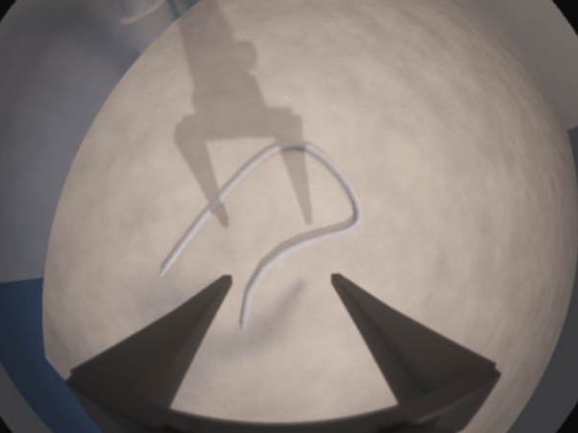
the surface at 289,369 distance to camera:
15.8 cm
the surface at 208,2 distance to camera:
19.7 cm
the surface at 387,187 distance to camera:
17.9 cm
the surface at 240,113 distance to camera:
17.8 cm
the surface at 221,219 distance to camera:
16.8 cm
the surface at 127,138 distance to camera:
17.0 cm
